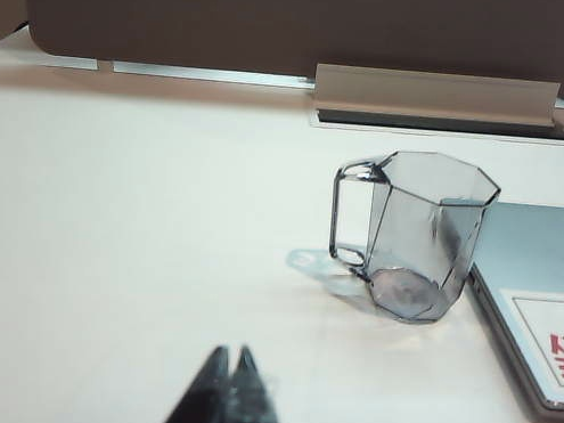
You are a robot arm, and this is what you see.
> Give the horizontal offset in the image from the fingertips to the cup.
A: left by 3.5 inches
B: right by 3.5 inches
B: right by 3.5 inches
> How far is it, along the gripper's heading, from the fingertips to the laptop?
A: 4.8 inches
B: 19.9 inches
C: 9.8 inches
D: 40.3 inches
C: 9.8 inches
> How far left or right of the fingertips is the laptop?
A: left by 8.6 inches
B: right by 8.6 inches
B: right by 8.6 inches
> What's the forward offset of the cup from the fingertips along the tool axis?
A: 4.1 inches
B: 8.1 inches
B: 8.1 inches
